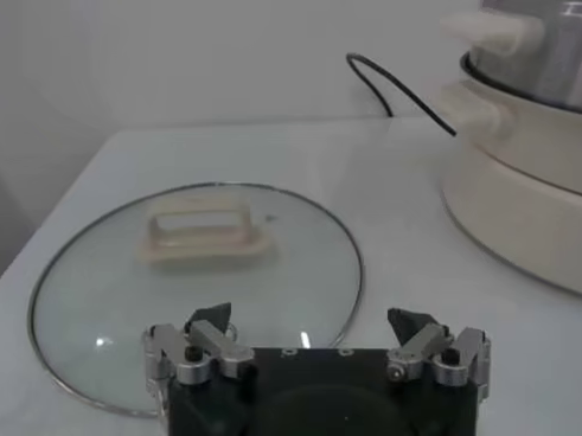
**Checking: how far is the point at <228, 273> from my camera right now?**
~33.9 cm

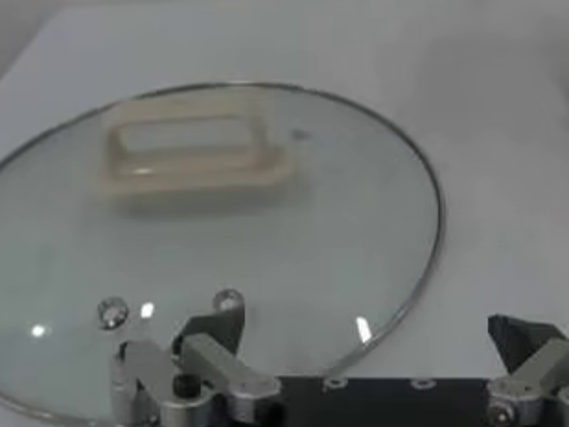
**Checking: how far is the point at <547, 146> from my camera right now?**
~38.0 cm

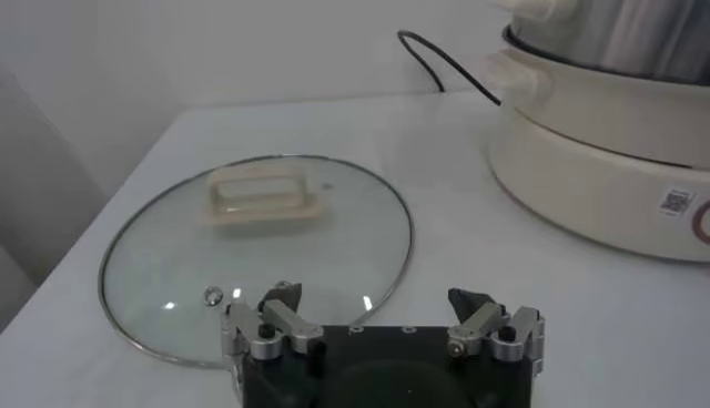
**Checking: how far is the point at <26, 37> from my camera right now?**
~51.5 cm

